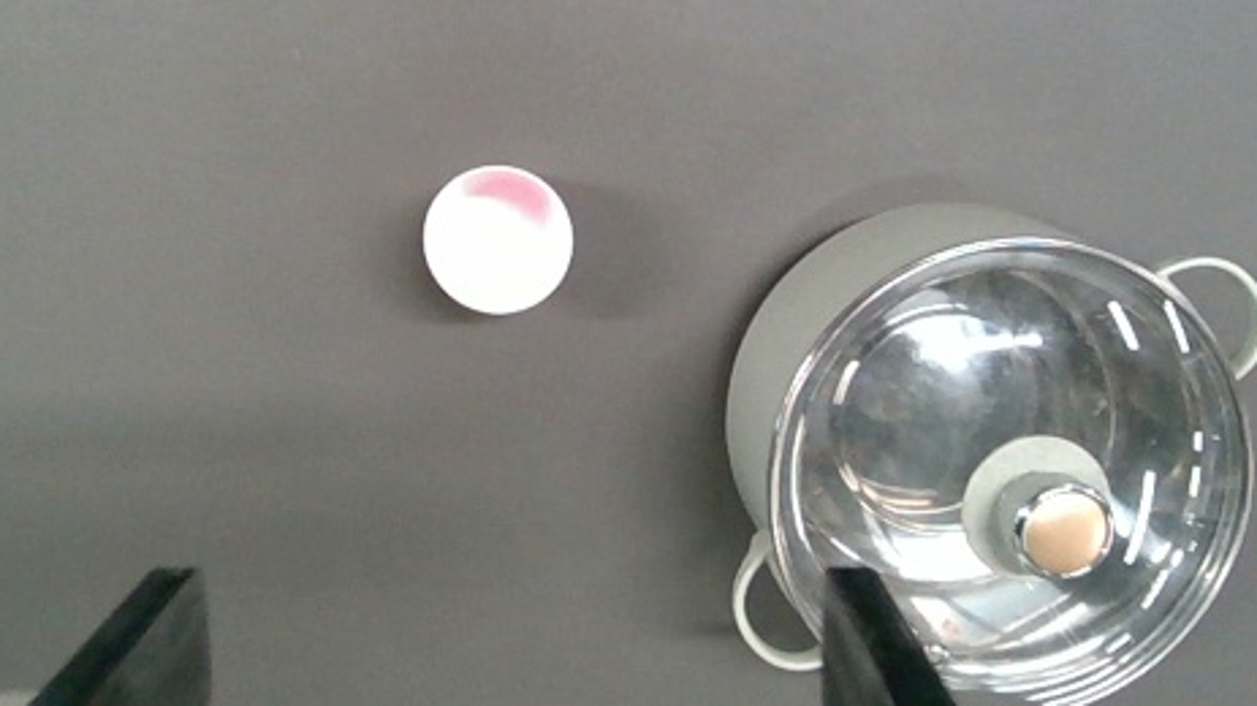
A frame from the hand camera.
**Find the depth of the round knob located at (x=1065, y=522).
(A) 75.2cm
(B) 27.5cm
(C) 16.7cm
(D) 45.5cm**
(D)

**Find the true width of the round knob located at (x=1065, y=522).
(A) 4.1cm
(B) 6.3cm
(C) 9.6cm**
(A)

